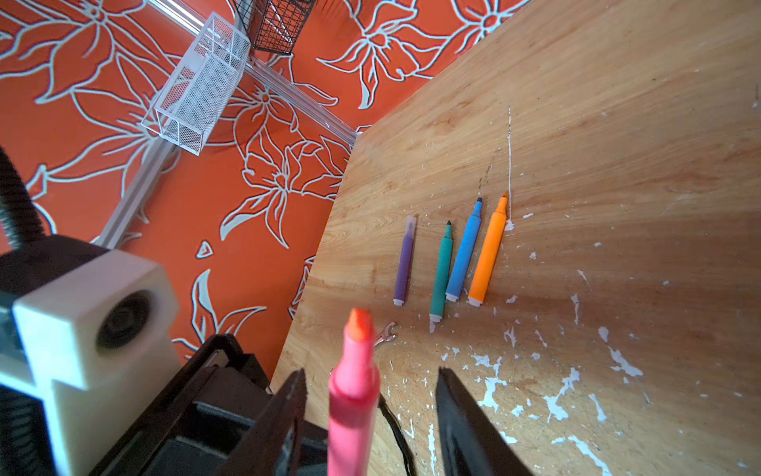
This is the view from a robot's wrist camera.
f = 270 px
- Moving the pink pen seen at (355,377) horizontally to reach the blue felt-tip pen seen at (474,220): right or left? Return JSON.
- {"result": "right"}
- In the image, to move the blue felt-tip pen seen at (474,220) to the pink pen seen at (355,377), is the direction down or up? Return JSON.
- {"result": "down"}
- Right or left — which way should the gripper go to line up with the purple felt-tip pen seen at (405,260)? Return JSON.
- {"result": "right"}
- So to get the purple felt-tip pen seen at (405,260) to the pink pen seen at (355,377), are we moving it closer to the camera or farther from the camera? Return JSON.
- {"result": "closer"}
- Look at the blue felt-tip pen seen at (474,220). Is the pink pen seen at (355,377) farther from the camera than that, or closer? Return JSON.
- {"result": "closer"}
